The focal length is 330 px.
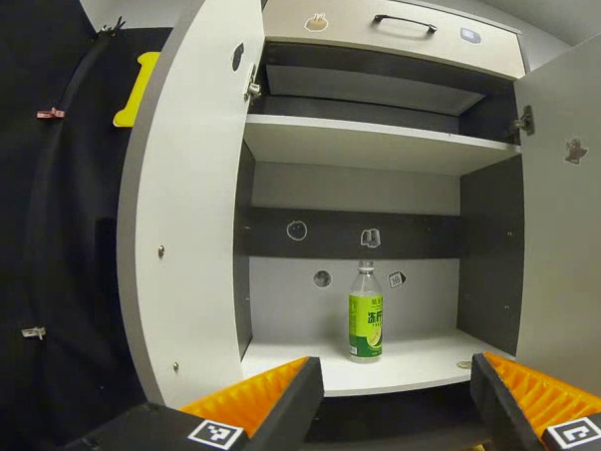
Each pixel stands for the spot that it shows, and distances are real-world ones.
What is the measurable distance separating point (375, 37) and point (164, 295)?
0.528m

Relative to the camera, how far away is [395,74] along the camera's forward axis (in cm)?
53.8

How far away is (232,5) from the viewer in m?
0.255

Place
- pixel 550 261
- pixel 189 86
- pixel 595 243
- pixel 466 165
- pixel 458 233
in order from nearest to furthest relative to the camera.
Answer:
pixel 189 86 < pixel 595 243 < pixel 550 261 < pixel 466 165 < pixel 458 233

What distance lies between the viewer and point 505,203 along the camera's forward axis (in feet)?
1.675

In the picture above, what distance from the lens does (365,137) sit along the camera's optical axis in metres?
0.501

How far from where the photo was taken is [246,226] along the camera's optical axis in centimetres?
65.9

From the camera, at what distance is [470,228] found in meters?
0.652

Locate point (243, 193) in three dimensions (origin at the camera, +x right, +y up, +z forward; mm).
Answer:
(-111, 68, 604)

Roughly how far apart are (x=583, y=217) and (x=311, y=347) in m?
0.577

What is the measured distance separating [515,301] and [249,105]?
60.3cm

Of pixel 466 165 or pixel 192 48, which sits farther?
pixel 466 165

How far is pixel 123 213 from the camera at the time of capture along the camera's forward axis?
0.180m

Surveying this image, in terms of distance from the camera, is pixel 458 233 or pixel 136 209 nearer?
pixel 136 209

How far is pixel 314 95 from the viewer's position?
0.700 m

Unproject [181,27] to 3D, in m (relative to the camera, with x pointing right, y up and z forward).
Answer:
(-0.102, 0.157, 0.183)

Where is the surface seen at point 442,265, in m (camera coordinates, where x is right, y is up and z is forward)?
(0.335, -0.115, 0.707)

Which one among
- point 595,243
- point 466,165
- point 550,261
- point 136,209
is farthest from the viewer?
point 466,165

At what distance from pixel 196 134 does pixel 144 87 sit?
0.790m

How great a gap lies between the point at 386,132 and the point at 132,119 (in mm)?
775

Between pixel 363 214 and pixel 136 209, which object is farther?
pixel 363 214

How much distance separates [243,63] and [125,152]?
2.110 feet

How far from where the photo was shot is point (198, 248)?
1.006 feet
